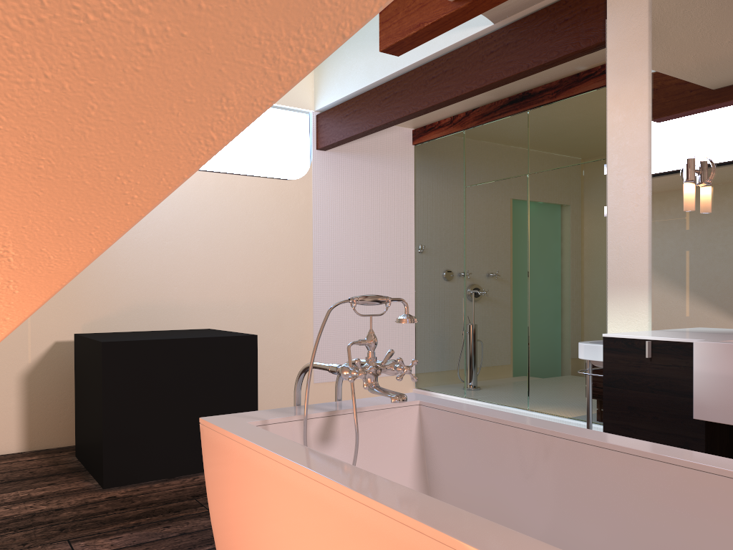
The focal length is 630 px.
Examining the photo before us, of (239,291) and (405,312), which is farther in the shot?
(239,291)

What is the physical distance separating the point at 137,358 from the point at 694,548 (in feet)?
9.16

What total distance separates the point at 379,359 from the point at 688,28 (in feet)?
11.9

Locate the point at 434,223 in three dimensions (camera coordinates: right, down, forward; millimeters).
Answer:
(603, -675, 5595)

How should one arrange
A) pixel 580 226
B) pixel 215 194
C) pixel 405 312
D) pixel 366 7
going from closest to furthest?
pixel 366 7 → pixel 405 312 → pixel 580 226 → pixel 215 194

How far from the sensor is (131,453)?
3381mm

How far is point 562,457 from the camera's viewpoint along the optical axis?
1.66 m

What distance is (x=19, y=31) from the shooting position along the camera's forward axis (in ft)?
1.45

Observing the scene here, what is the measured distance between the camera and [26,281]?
2.32ft

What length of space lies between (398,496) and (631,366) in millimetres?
1627

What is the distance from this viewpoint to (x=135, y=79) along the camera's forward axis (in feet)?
1.66

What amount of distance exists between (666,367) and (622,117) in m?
1.23

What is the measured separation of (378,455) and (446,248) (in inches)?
143

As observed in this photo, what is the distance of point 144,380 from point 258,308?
1.65 metres

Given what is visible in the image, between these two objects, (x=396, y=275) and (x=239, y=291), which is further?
(x=396, y=275)

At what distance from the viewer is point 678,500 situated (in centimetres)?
140

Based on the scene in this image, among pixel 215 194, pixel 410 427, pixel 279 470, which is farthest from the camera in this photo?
pixel 215 194

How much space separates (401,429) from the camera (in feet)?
6.87

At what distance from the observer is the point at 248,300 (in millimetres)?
4919

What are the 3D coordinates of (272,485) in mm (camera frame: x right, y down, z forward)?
(-219, 432, 1478)

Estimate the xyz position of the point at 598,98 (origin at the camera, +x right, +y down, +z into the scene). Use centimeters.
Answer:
(155, -135, 424)

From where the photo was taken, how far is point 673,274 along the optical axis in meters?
2.68

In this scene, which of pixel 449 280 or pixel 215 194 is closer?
pixel 215 194
